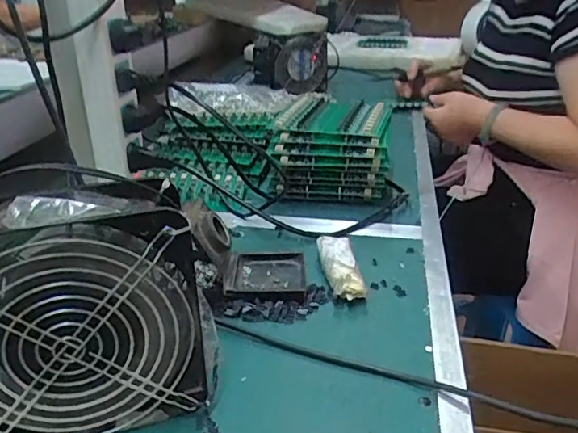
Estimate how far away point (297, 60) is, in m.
1.127
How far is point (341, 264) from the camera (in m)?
0.488
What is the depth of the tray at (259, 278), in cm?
49.1
